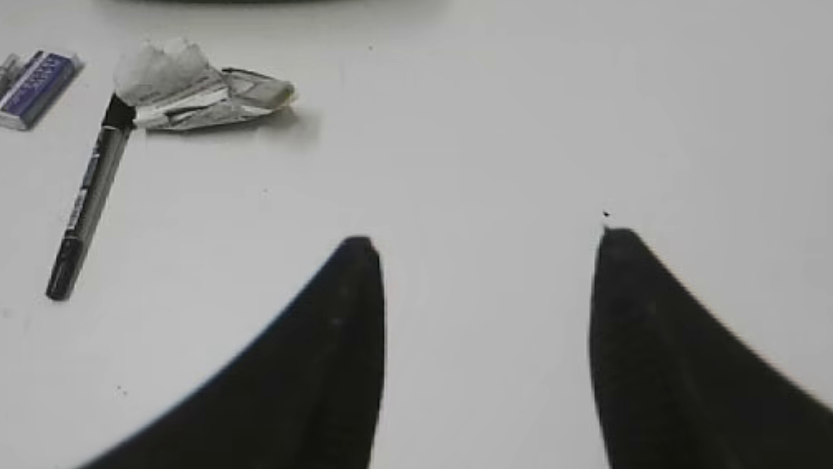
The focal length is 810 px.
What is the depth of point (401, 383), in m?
0.333
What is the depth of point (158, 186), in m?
0.390
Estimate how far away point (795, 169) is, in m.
0.399
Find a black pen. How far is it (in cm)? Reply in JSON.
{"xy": [120, 116], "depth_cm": 40.7}
